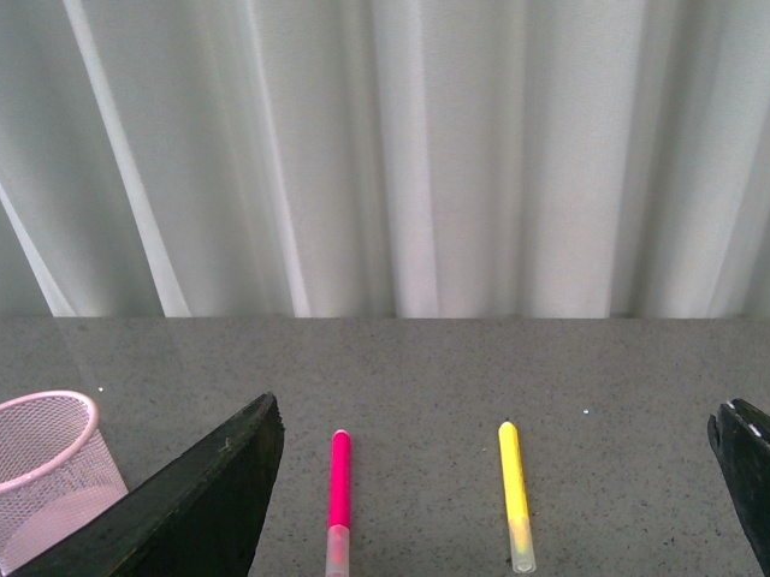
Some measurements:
How far does the hand need to go straight ahead to be even with the pink pen at (338, 534)? Tell me briefly.
Answer: About 12.0cm.
If the gripper were to line up with the pink pen at (338, 534), would it shift left or right? Tell me briefly.
Answer: Left, as far as I can tell.
Tell me whether the hand should shift up or down, as the wrist camera sees it, to point at the pink pen at (338, 534). Tell me briefly.
Answer: That's a move down.
